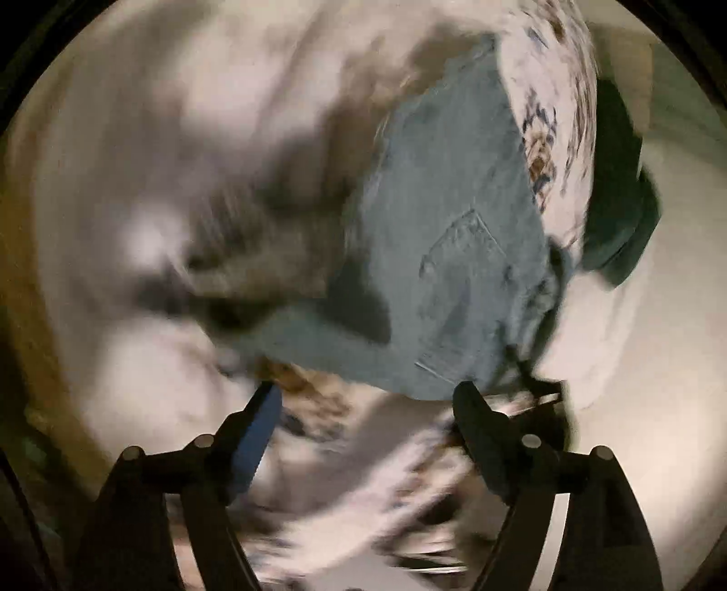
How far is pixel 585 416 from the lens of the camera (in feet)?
4.382

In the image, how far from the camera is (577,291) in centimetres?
134.1
